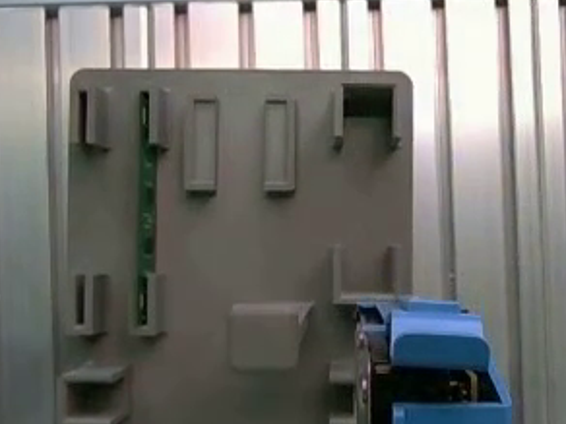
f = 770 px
Seen from the camera, the surface at (425, 248) lies at a depth of 0.465 m.
The surface at (342, 72) and the surface at (223, 339) are 0.175 m apart.
Measured from the camera, the surface at (223, 339) is 0.463 m away.
The range from the camera to the surface at (316, 31) is 0.478 m.
Taking depth into account, the surface at (561, 93) and the surface at (425, 248) are 0.128 m apart.
The surface at (561, 93) appears at a camera distance of 0.463 m.
In camera coordinates, the surface at (313, 37) has a depth of 0.480 m.
Measured from the camera, the surface at (10, 302) is 0.483 m away.
